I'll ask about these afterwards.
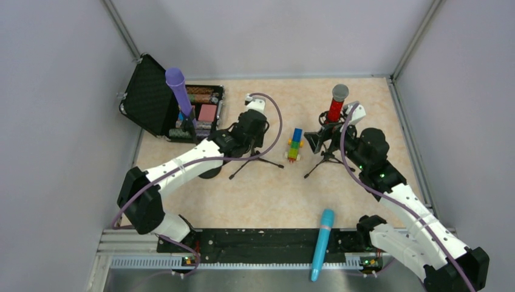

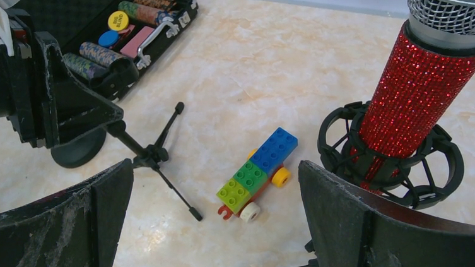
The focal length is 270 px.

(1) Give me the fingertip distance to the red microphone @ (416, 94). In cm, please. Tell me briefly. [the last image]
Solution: The separation between the fingertips and the red microphone @ (416, 94) measures 11.4 centimeters.
